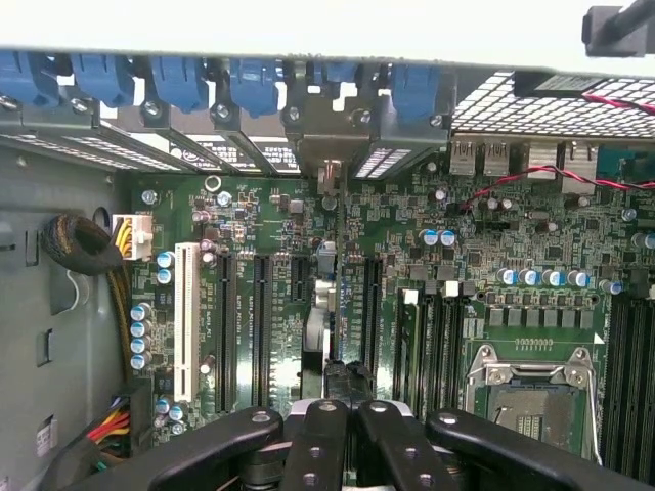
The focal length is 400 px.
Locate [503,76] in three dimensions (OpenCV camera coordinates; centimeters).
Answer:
(5.2, -5.1, 11.7)

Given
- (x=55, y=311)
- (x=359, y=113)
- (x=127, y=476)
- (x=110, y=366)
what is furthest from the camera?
(x=110, y=366)

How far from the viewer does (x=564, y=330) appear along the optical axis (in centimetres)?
23.1

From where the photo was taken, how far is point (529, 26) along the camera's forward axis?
74mm

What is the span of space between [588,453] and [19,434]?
0.952 ft

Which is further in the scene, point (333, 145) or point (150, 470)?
point (333, 145)

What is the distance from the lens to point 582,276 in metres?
0.228

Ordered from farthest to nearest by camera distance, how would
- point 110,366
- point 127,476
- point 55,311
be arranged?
point 110,366 > point 55,311 > point 127,476

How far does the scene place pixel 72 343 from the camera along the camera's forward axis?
187 mm

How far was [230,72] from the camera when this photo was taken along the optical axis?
10.1 centimetres

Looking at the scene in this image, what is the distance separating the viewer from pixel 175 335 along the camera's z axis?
21.8cm

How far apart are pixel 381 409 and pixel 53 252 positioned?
0.143m

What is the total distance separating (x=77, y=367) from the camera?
0.191 meters

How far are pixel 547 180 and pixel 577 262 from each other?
0.192 feet

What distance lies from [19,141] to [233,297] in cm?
12.3

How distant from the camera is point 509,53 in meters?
0.074

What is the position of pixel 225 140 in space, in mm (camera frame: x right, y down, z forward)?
(-35, -38, 139)

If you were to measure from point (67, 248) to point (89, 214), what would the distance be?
0.041 meters

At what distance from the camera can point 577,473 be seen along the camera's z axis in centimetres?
7.9

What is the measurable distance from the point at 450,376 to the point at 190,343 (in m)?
0.148

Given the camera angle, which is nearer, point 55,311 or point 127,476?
point 127,476

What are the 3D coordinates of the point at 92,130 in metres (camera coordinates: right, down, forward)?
(-0.069, -0.035, 0.117)

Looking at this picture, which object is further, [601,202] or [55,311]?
[601,202]
